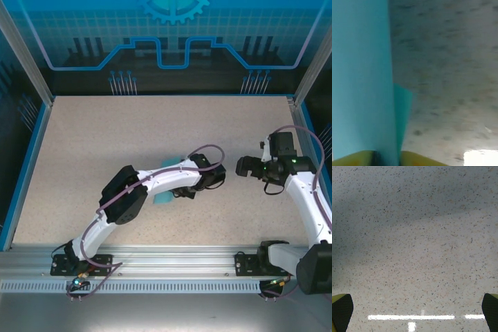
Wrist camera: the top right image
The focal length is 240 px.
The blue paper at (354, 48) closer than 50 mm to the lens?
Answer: No
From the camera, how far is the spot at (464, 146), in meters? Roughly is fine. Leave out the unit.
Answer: 0.13
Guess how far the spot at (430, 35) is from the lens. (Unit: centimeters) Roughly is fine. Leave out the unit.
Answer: 12
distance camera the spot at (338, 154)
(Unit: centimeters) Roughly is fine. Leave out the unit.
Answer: 14
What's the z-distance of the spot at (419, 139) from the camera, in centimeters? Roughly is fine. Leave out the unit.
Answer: 14
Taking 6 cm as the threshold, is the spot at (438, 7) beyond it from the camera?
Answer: Yes
